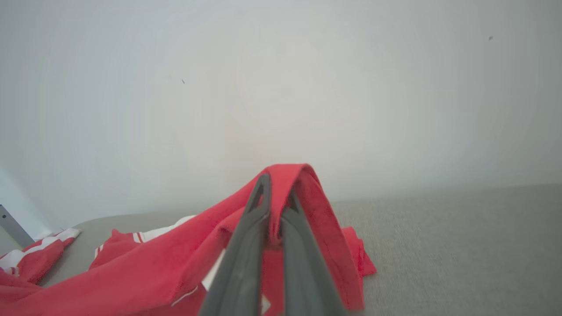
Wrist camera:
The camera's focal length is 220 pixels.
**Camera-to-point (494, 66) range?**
13.5 in

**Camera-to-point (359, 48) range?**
14.8 in

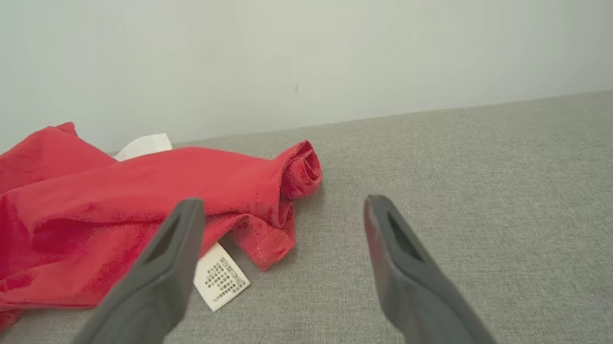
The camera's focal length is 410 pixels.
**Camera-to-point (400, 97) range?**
23.3 in

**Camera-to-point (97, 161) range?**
14.0 in

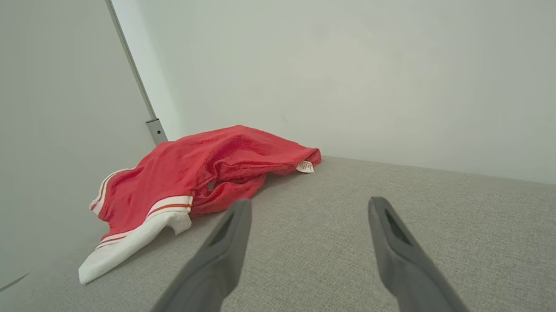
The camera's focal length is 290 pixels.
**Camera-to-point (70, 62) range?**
38.2 in

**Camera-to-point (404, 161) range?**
22.9 in

